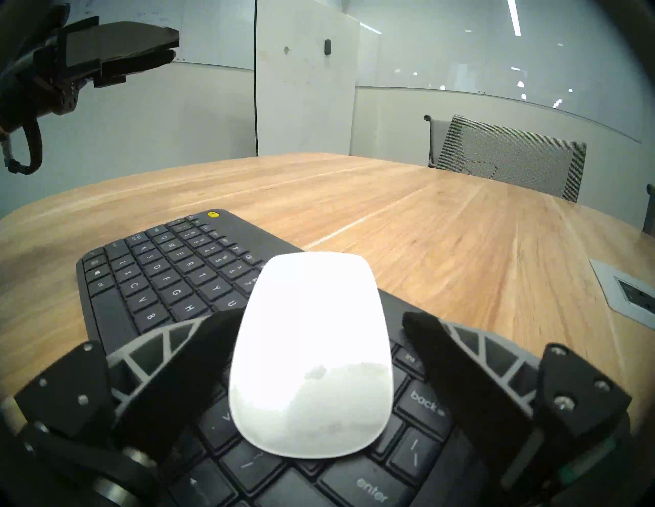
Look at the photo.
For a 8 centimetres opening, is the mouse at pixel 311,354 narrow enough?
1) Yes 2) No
1

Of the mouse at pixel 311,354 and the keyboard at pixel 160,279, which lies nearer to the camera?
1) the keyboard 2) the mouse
2

